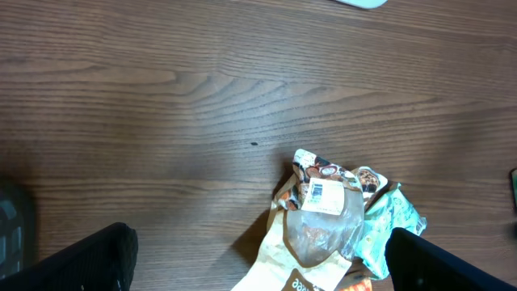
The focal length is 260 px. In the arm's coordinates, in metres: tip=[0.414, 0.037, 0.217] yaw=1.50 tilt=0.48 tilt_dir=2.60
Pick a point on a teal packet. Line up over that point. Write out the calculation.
Teal packet: pixel (392, 213)
Going straight down, the gripper lands at: (215, 167)
Offset right in the image: about 0.232 m
Offset up in the image: about -0.064 m
Image right, in the arm's axes = (cos(yaw), sin(yaw)) = (cos(1.50), sin(1.50)) = (0.071, 0.997)
Image up, in the arm's axes = (-sin(yaw), cos(yaw)) = (-0.997, 0.071)
Move = offset right * image right + offset up * image up = 0.232 * (0.071, 0.997) + (-0.064) * (-0.997, 0.071) = (0.080, 0.227) m
Target = tip + move = (0.414, 0.037) + (0.080, 0.227) = (0.494, 0.264) m
Distance to move = sqrt(0.080^2 + 0.227^2) = 0.241 m
Already lined up (within 0.02 m)? 0.241 >= 0.02, so no
